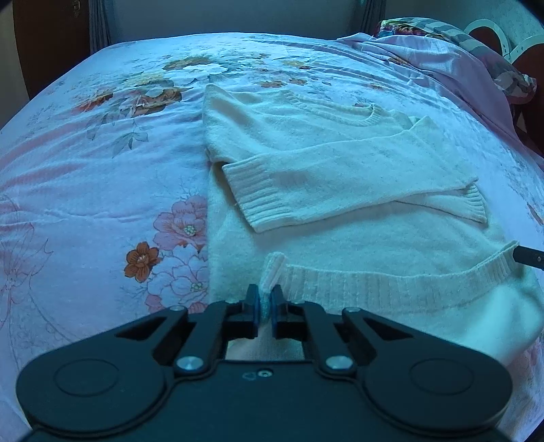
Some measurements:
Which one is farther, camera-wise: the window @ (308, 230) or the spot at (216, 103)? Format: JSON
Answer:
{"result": null}
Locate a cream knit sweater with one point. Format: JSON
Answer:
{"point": [340, 169]}
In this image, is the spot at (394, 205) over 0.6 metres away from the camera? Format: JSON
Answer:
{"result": false}
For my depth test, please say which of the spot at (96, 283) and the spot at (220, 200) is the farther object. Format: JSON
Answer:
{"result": "spot at (220, 200)"}
